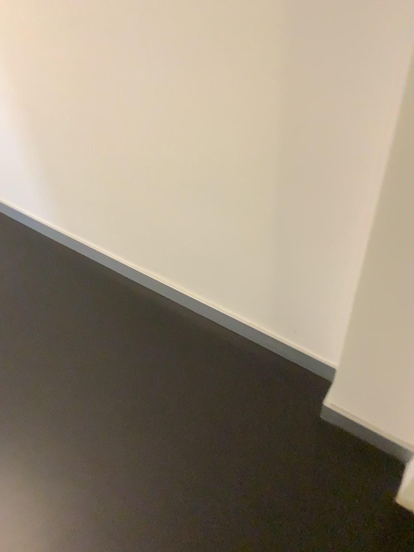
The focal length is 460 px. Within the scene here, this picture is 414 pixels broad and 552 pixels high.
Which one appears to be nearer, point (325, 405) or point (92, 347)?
point (325, 405)

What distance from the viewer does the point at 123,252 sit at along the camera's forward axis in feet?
5.69

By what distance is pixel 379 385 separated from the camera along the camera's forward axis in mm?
1127

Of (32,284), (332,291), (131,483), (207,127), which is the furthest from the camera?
(32,284)

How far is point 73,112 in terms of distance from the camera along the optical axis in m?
1.37

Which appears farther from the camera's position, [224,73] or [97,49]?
[97,49]

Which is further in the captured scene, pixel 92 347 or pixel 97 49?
pixel 92 347

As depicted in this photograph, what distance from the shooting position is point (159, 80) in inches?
42.8

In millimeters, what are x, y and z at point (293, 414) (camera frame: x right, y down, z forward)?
(260, 424, 1389)

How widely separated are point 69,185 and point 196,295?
61 cm

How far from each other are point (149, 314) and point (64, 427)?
0.48 m

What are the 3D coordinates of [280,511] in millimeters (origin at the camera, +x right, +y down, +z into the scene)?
(191, 624, 1207)

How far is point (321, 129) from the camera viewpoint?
0.91 meters

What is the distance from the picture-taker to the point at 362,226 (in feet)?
3.23

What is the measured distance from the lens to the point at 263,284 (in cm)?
135

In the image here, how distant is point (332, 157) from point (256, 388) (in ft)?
2.63

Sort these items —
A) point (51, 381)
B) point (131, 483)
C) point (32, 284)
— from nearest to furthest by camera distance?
point (131, 483), point (51, 381), point (32, 284)

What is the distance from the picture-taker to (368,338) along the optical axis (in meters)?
1.04

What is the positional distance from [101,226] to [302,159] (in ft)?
3.09

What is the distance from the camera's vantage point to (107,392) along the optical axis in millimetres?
1489

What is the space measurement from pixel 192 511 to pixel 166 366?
0.46 m

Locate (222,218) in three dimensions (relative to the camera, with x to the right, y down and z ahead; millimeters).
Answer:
(40, -158, 1274)

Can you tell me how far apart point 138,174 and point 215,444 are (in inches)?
32.8
